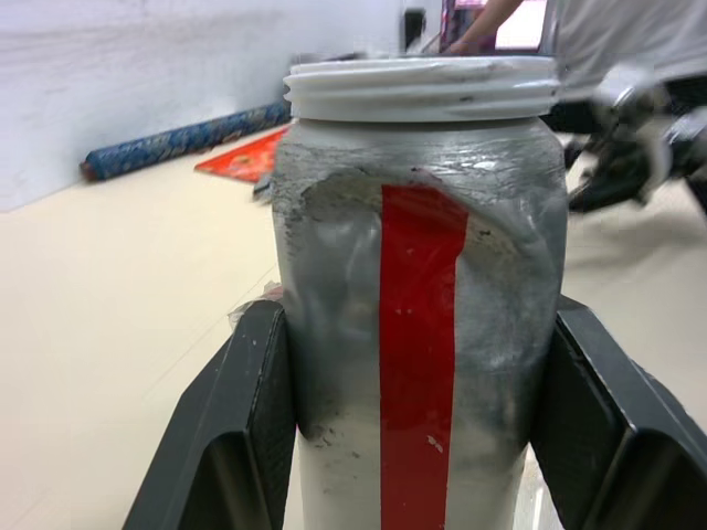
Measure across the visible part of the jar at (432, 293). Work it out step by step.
True span ≈ 4.5 cm
Edges: (284, 293), (558, 293)
Apparent span = 558 - 284 = 274 px
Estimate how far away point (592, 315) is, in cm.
7.4
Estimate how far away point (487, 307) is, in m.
0.064
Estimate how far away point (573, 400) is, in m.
0.067
